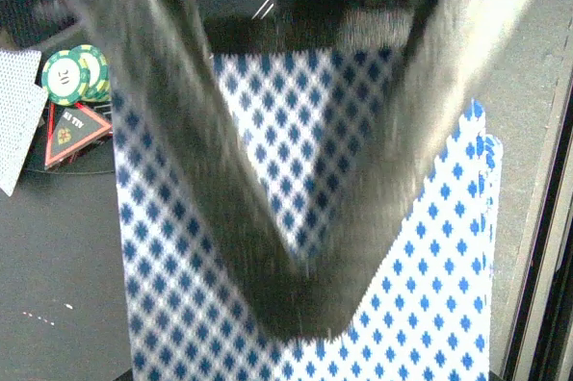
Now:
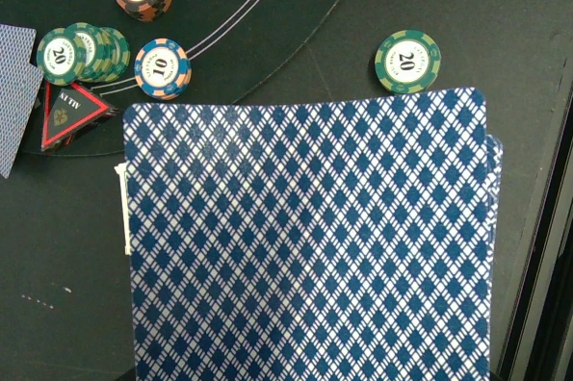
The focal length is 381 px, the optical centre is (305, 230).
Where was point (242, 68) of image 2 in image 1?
hidden
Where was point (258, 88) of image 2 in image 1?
hidden
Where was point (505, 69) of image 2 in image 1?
[499, 88]
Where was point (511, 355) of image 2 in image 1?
[512, 369]
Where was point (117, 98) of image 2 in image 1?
hidden
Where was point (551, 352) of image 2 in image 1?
[551, 366]
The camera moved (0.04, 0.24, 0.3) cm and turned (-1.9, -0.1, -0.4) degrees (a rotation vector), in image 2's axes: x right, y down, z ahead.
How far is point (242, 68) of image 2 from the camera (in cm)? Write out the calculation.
In image 1: hidden, so can't triangulate
Depth by eye ≈ 26.3 cm
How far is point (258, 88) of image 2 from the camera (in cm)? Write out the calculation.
In image 1: hidden, so can't triangulate
Depth by eye ≈ 26.3 cm
